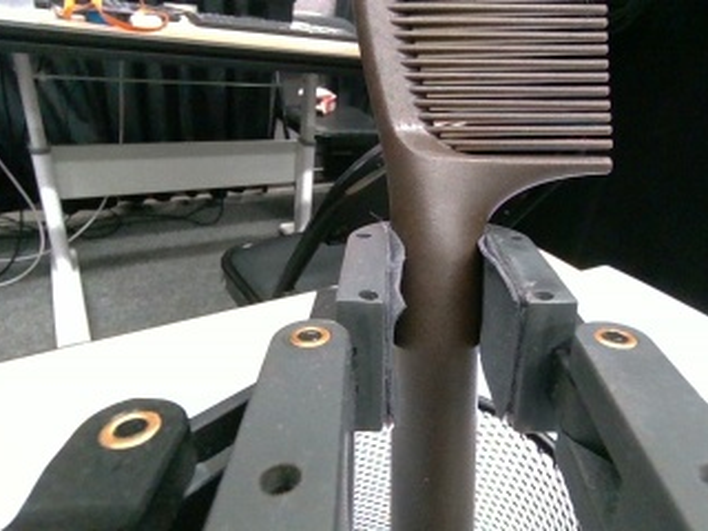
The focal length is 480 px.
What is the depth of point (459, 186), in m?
0.099
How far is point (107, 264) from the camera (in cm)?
148.6
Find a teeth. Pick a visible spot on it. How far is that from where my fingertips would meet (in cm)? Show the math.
Where the fingertips would meet: at (446, 293), depth ~ 11.2 cm
Teeth: at (505, 60), depth ~ 10.1 cm
Forward = object depth - fingertip depth = 10.1 - 11.2 = -1.1 cm
Right of the fingertips ~ 1.2 cm
Down from the fingertips ~ -5.0 cm
Total distance = sqrt(forward**2 + right**2 + down**2) = sqrt((-1.1)**2 + 1.2**2 + (-5.0)**2) = 5.3 cm
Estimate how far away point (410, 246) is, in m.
0.102
